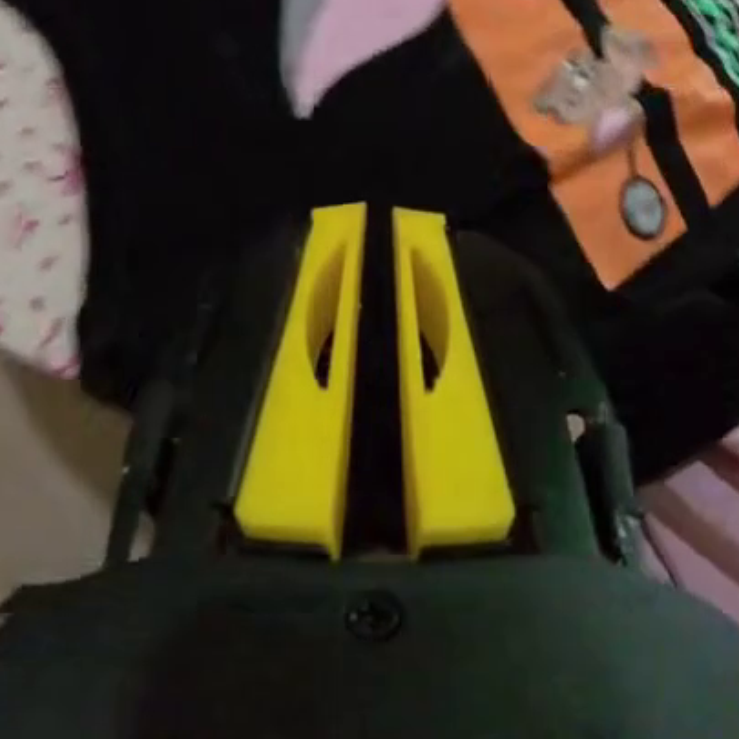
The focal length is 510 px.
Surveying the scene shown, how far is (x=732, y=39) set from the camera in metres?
0.272

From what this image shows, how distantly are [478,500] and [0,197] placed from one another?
24.5 centimetres

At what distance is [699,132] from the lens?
268mm

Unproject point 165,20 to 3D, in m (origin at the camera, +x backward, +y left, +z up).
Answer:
(-0.200, 0.105, 0.165)

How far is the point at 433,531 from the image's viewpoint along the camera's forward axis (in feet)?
0.228

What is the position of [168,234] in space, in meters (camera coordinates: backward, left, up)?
(-0.212, 0.089, 0.056)

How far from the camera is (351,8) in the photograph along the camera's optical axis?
0.714 ft

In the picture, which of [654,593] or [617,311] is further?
[617,311]

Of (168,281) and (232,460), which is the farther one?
(168,281)

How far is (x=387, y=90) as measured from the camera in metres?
0.224

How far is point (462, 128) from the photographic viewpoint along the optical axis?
0.233m

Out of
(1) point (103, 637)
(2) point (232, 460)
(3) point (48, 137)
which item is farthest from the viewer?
(3) point (48, 137)

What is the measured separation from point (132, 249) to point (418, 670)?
20.9 centimetres

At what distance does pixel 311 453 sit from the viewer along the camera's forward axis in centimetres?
7.6

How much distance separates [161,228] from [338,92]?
0.106m

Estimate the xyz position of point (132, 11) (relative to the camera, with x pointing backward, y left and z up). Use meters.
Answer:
(-0.197, 0.123, 0.170)

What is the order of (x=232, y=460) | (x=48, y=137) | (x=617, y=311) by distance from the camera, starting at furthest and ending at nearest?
(x=617, y=311)
(x=48, y=137)
(x=232, y=460)

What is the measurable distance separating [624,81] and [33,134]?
33.3 cm

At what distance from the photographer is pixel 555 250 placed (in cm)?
24.9

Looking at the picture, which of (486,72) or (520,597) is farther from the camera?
(486,72)

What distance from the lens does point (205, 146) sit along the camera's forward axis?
0.211m

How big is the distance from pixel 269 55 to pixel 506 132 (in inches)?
5.03

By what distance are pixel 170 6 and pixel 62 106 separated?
7.5 cm
